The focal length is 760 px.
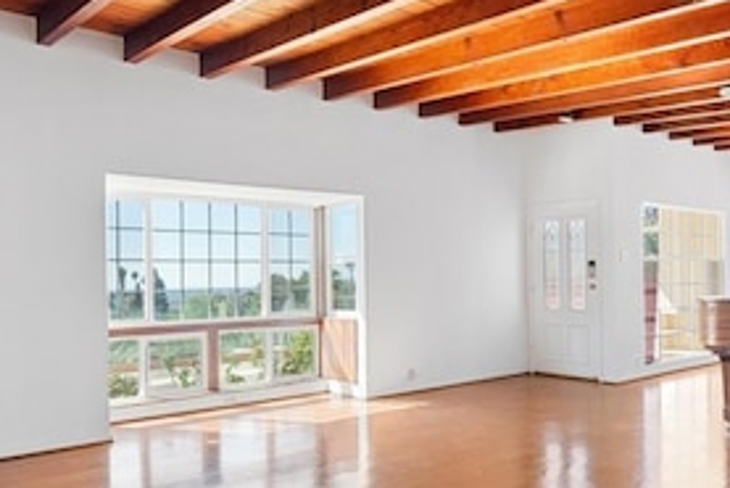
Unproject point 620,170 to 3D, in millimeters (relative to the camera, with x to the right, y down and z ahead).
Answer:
(2630, -742, 7662)

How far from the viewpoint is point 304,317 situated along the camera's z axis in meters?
7.25

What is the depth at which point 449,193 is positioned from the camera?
24.6 feet

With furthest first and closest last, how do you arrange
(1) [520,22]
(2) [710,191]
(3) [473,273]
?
1. (2) [710,191]
2. (3) [473,273]
3. (1) [520,22]

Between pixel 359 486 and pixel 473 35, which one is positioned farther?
pixel 473 35

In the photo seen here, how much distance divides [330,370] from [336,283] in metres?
0.84

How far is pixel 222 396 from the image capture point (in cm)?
664

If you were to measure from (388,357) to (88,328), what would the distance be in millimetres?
2762

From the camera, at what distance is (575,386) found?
7.28m

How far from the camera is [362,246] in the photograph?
680 centimetres

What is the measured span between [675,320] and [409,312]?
3.49m

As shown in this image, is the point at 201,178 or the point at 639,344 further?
the point at 639,344

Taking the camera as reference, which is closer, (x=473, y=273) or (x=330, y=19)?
(x=330, y=19)

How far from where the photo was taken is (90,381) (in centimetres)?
521

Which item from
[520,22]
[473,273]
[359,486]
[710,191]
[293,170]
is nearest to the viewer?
[359,486]

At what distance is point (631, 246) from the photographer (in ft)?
25.4

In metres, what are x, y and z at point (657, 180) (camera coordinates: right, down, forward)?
(3.24, -0.68, 8.24)

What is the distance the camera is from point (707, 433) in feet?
16.8

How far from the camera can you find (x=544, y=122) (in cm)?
761

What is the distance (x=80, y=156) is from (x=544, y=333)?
5025 millimetres

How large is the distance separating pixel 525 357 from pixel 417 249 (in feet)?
6.50

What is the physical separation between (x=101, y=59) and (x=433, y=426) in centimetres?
351

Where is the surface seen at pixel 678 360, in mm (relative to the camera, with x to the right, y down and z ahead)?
(3588, 1334, 8412)
